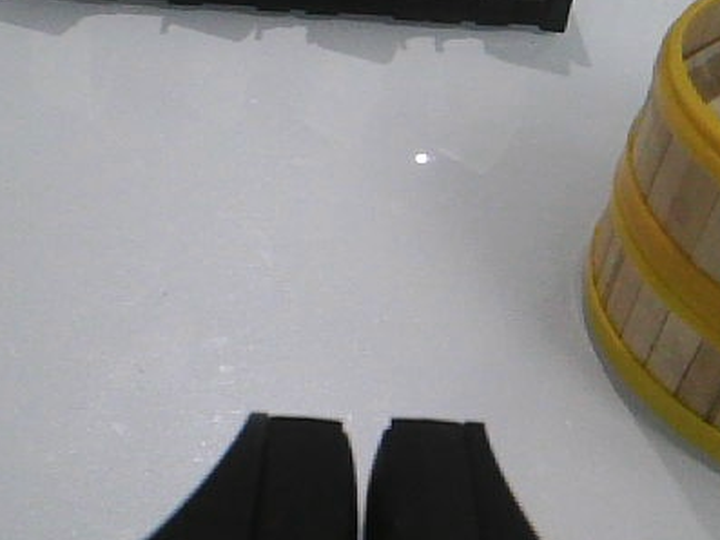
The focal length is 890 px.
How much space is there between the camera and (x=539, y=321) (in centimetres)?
42.3

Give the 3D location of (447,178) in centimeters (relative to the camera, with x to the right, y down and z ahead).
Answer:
(4.9, -5.1, 50.0)

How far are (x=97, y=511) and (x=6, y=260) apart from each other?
0.493ft

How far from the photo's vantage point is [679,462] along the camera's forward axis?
370 millimetres

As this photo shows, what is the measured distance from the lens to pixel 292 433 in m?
0.111

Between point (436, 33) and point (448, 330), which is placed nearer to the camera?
point (448, 330)

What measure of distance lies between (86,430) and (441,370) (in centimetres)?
15.3

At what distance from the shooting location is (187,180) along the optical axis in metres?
0.481

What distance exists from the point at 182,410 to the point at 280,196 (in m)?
0.148

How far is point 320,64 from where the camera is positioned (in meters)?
0.576

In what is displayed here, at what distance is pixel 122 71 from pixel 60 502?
0.999ft

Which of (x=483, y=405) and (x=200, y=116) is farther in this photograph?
(x=200, y=116)

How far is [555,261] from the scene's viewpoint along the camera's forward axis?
0.455 m

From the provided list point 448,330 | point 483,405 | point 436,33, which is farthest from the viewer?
point 436,33

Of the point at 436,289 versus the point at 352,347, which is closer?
the point at 352,347

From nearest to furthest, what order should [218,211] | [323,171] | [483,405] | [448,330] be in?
[483,405]
[448,330]
[218,211]
[323,171]

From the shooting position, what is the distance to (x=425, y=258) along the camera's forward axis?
1.477ft

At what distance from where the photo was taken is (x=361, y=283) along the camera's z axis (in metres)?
0.434

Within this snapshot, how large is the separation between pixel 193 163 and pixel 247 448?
0.401 metres

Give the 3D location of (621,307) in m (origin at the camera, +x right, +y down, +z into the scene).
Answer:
(0.115, 0.016, 0.391)

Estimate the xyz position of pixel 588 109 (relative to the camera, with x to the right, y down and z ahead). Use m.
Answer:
(0.143, -0.101, 0.560)

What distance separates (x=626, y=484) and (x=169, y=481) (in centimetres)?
18.3

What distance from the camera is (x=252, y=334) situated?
404mm
